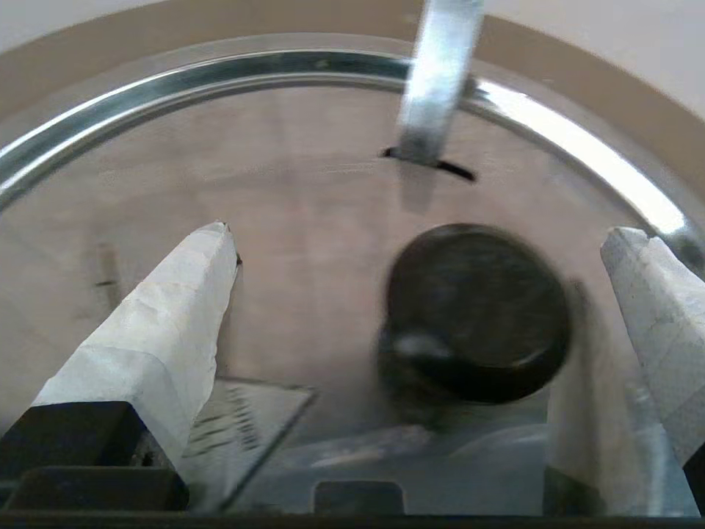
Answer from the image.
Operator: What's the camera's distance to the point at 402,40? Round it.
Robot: 18 cm
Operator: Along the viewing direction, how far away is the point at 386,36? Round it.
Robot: 18 cm
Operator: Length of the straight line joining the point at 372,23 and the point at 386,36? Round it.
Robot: 1 cm
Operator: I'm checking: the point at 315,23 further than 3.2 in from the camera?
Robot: yes
